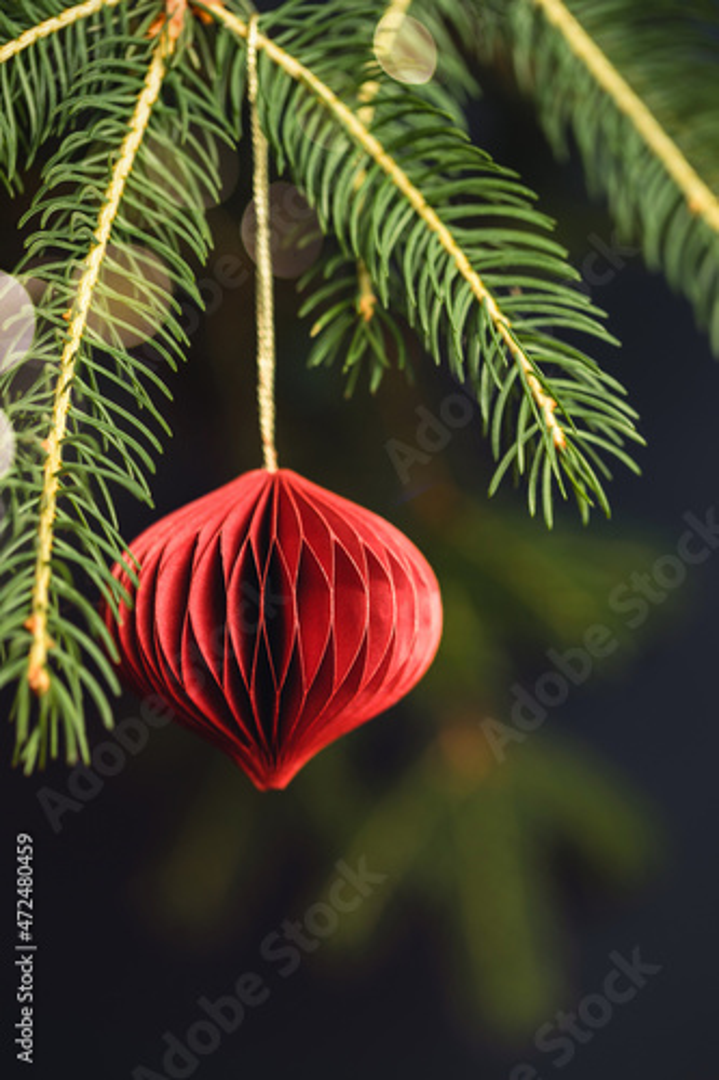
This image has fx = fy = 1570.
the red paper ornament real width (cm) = 6.6
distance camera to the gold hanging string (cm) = 33.1
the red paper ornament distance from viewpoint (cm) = 30.9
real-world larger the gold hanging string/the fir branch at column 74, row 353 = fir branch
